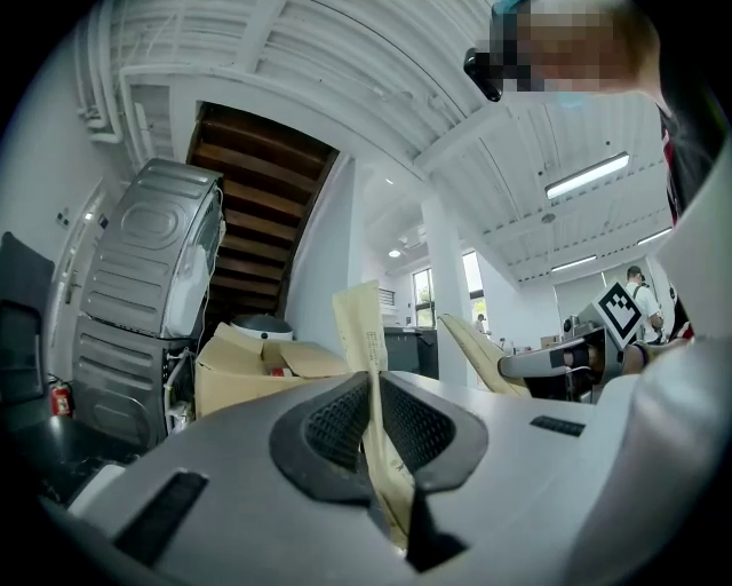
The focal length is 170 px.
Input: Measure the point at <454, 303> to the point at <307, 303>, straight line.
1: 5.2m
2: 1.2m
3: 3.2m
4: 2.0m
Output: 2
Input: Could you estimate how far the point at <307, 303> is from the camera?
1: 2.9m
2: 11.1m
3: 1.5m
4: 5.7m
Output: 3
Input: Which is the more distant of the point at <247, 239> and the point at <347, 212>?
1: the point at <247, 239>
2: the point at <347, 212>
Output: 1
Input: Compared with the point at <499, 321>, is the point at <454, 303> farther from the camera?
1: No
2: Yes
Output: 1
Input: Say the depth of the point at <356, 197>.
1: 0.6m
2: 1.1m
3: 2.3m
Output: 2
